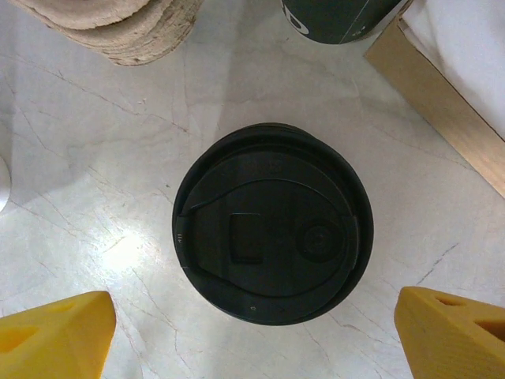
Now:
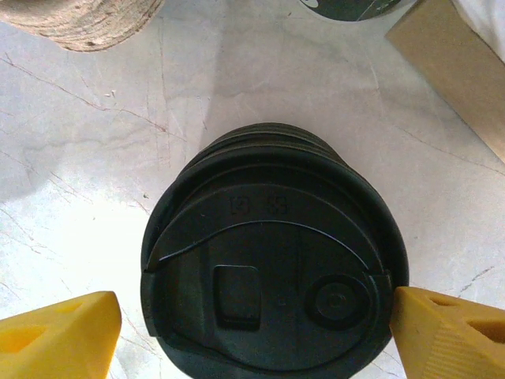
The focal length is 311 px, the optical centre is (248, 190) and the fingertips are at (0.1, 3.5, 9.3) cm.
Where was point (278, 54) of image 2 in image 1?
[278, 70]
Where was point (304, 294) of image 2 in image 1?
[295, 234]
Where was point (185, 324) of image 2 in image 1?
[206, 260]
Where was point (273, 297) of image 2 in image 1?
[272, 237]
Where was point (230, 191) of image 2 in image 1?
[243, 157]
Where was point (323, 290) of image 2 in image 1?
[309, 232]
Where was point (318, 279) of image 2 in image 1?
[305, 223]
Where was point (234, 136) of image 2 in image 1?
[243, 129]
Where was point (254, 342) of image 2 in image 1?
[258, 273]
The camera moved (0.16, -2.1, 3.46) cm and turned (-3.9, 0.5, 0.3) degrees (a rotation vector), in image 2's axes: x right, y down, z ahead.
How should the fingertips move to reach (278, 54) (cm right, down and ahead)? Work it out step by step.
Match in image 1: (278, 70)
Lens distortion: small
With the camera's turn undone = (278, 70) rotated by (3.9, -0.5, -0.3) degrees = (275, 45)
Disparity in y = 45 - 54 = -9 px, too small to triangulate
Depth ≈ 15.9 cm
Right of the camera = (x - centre x) · depth / focal length = (278 - 248) · 15.9 / 311 = 1.5 cm
Down from the camera = (y - centre y) · depth / focal length = (54 - 190) · 15.9 / 311 = -7.0 cm
Offset = (right, down, depth) - fingertips = (1.5, -7.0, 15.9) - (0.1, 3.5, 9.3) = (1.4, -10.5, 6.6) cm
Would closing now pinch that exact spot? no
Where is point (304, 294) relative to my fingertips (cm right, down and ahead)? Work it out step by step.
Match in image 1: (295, 234)
Lens distortion: small
With the camera's turn undone = (295, 234) rotated by (3.9, -0.5, -0.3) degrees = (292, 212)
Disparity in y = 212 - 294 = -82 px
Pixels from centre = 212 - 190 = 22 px
Depth = (focal length · move down - pixels from centre · move ahead) / disparity = (311 · (-2.1) - 22 · 3.46) / (-82) = (-653.1 - 76.12) / (-82) = -729.22 / (-82) = 8.9 cm
Right of the camera = (x - centre x) · depth / focal length = (304 - 248) · 8.9 / 311 = 1.6 cm
Down from the camera = (y - centre y) · depth / focal length = (294 - 190) · 8.9 / 311 = 3.0 cm
Offset = (right, down, depth) - fingertips = (1.6, 3.0, 8.9) - (0.1, 3.5, 9.3) = (1.5, -0.5, -0.4) cm
Would closing now pinch that exact spot? yes
